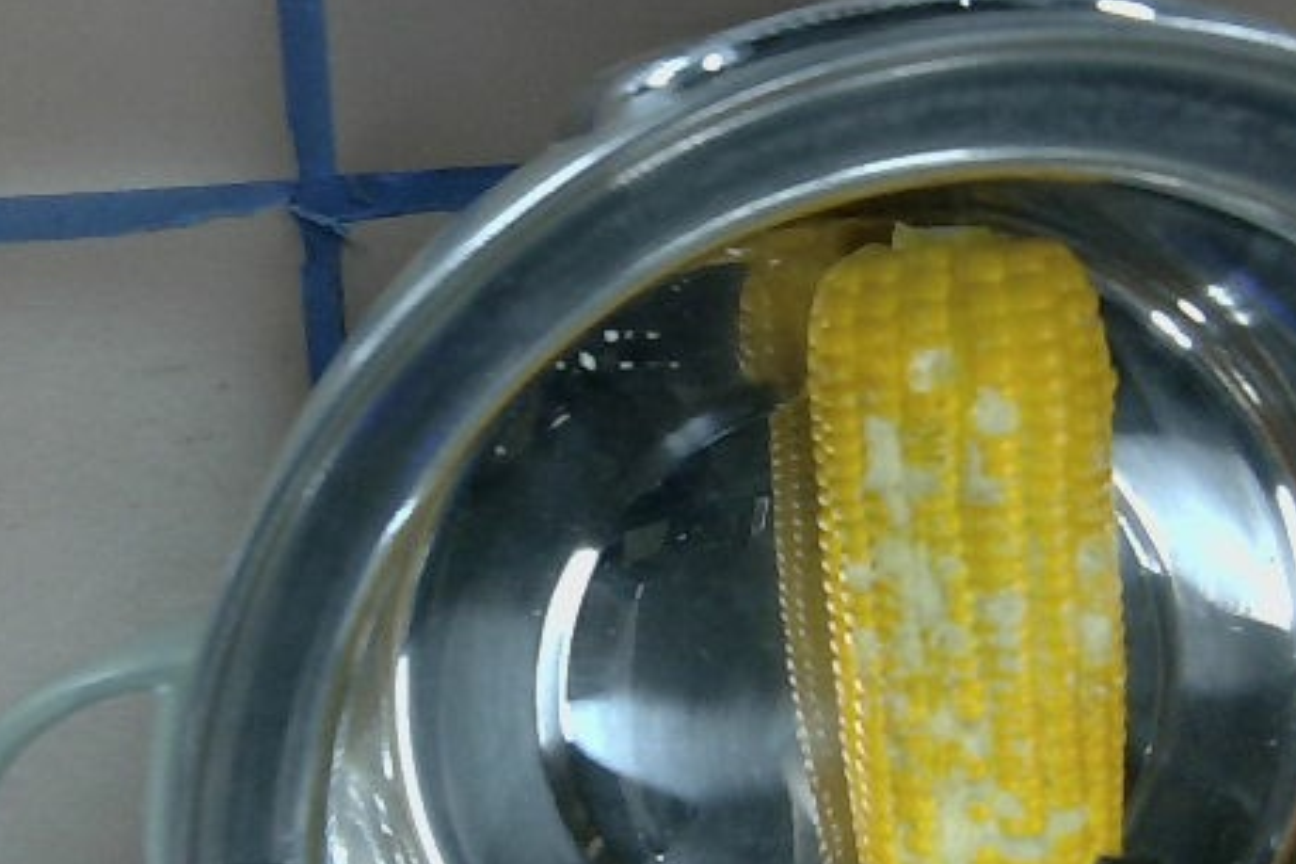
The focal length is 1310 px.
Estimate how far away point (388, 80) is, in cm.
30.7
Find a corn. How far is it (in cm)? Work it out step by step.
Location: (961, 382)
Edges: (834, 667), (1122, 658)
Apparent size = sqrt((1122 - 834)^2 + (667 - 658)^2) = 288 px
Physical size: about 4.9 cm
Depth = focal length * physical size / apparent size = 1310 * 4.9 / 288 = 22.3 cm
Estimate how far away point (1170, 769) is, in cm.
28.9
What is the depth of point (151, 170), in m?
0.308
